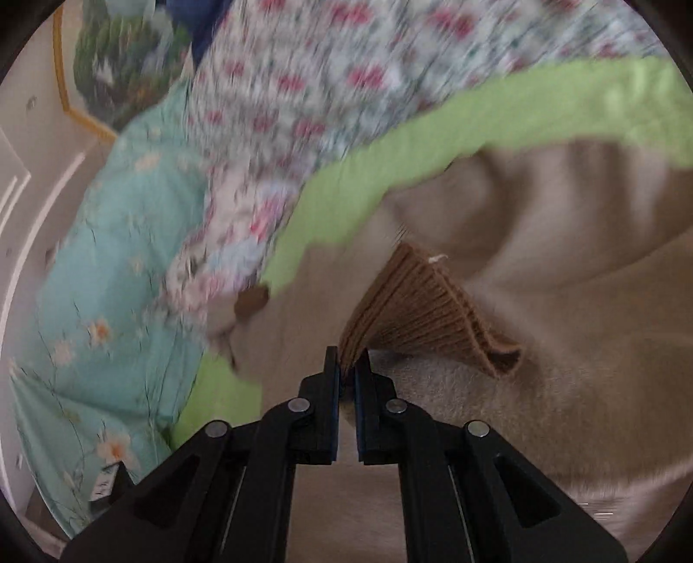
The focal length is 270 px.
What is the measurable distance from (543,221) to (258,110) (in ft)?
1.363

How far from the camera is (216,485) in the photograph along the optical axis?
4.4cm

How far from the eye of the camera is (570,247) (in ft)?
0.390

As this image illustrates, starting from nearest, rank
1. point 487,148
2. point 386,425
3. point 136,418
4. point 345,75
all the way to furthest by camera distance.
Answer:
point 386,425 < point 487,148 < point 345,75 < point 136,418

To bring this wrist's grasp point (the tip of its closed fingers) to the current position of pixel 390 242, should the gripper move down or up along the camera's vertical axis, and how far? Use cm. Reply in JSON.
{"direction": "up", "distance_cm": 7.4}

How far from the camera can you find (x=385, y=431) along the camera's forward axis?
67 mm

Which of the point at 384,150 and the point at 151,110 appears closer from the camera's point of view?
the point at 384,150

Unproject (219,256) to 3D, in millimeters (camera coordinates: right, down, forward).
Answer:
(-241, -53, 472)

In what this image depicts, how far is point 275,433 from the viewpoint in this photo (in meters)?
0.061

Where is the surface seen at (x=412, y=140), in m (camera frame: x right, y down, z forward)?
(0.081, -0.171, 0.274)

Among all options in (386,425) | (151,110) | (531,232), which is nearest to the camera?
(386,425)

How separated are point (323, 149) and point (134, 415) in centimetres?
66.1

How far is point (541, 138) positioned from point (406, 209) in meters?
0.147

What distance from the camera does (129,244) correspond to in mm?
416

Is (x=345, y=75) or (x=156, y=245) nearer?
(x=345, y=75)

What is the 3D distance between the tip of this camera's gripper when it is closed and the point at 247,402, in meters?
0.242

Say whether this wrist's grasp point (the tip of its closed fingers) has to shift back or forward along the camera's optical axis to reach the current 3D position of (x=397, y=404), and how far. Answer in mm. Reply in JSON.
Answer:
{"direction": "back", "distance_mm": 56}

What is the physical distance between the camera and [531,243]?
0.453ft

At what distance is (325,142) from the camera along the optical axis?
1.269 ft

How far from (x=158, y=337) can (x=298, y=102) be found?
1.743 ft

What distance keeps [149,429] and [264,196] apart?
54.5 cm

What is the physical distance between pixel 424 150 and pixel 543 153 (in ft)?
0.440

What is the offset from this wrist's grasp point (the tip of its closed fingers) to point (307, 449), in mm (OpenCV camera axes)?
(-11, 8, -68)

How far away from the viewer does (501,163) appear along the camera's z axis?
163mm

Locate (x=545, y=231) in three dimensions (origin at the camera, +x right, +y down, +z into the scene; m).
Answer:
(0.132, -0.034, 0.133)

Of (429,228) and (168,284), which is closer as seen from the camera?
(429,228)

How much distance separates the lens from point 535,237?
0.450 ft
